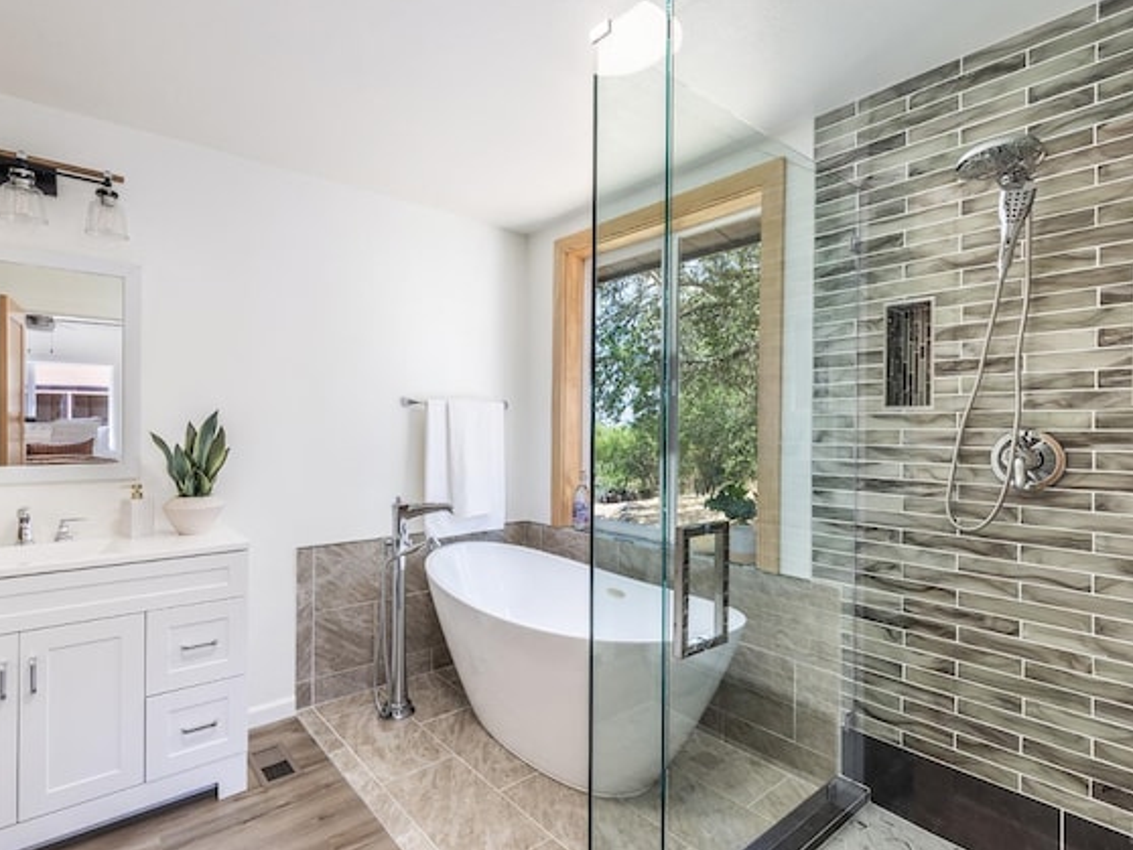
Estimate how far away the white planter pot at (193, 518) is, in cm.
211.3
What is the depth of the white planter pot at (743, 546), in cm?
169.2
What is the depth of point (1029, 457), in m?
1.56
